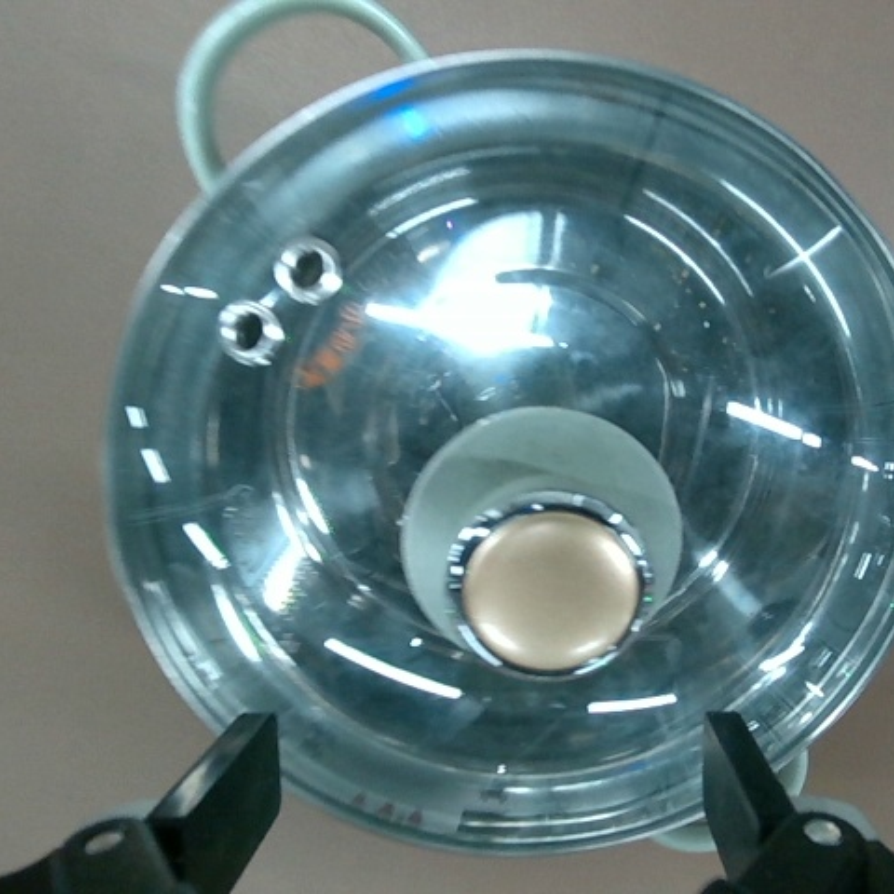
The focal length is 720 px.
Q: to get to the lid at <481, 241>, which way does the gripper go and how far on each axis
[cm] Number only. Count right and up and forward as positive.
A: -0.8, +12.3, +7.4
